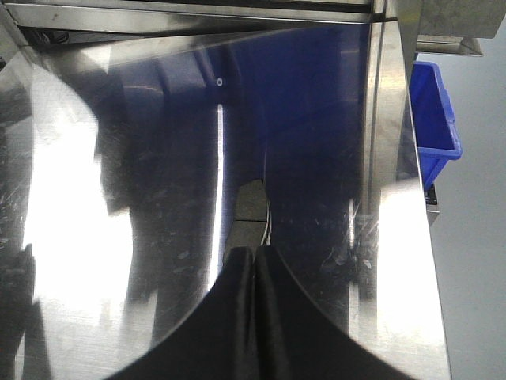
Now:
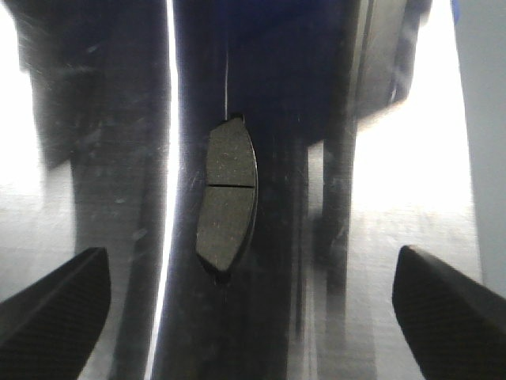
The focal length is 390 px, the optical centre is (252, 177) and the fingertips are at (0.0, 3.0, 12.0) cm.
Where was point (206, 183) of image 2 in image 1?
[234, 219]
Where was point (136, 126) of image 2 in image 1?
[190, 187]
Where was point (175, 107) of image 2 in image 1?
[220, 175]
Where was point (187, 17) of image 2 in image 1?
[231, 124]
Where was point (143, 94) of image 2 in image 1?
[197, 168]
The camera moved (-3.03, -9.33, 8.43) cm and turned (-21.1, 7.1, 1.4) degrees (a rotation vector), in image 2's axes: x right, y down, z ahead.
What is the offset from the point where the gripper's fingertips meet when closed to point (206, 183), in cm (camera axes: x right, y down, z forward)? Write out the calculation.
In image 1: (234, 219)
Lens distortion: small
Without the rotation = (234, 219) rotated by (21.1, -7.1, -1.4) degrees = (182, 73)
Disparity in y = 73 - 183 = -110 px
Pixels from centre = 73 - 177 = -104 px
Depth = (focal length × move down - pixels from centre × move ahead) / disparity = (390 × (-9.33) - (-104) × 8.43) / (-110) = (-3638.7 - (-876.72)) / (-110) = -2761.98 / (-110) = 25.1 cm
Right of the camera = (x - centre x) × depth / focal length = (206 - 252) × 25.1 / 390 = -3.0 cm
Down from the camera = (y - centre y) × depth / focal length = (183 - 177) × 25.1 / 390 = 0.4 cm
From the fingertips = (right, down, depth) - fingertips = (-3.0, 0.4, 25.1) - (0.0, 3.0, 12.0) = (-3.0, -2.6, 13.1) cm
Is that point where the fingertips would close? no
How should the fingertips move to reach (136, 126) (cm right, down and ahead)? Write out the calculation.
In image 1: (190, 187)
Lens distortion: small
Without the rotation = (190, 187) rotated by (21.1, -7.1, -1.4) degrees = (132, 38)
Disparity in y = 38 - 126 = -88 px
Pixels from centre = 38 - 177 = -139 px
Depth = (focal length × move down - pixels from centre × move ahead) / disparity = (390 × (-9.33) - (-139) × 8.43) / (-88) = (-3638.7 - (-1171.77)) / (-88) = -2466.93 / (-88) = 28.0 cm
Right of the camera = (x - centre x) × depth / focal length = (136 - 252) × 28.0 / 390 = -8.3 cm
Down from the camera = (y - centre y) × depth / focal length = (126 - 177) × 28.0 / 390 = -3.7 cm
From the fingertips = (right, down, depth) - fingertips = (-8.3, -3.7, 28.0) - (0.0, 3.0, 12.0) = (-8.3, -6.7, 16.0) cm
Is that point where the fingertips would close? no
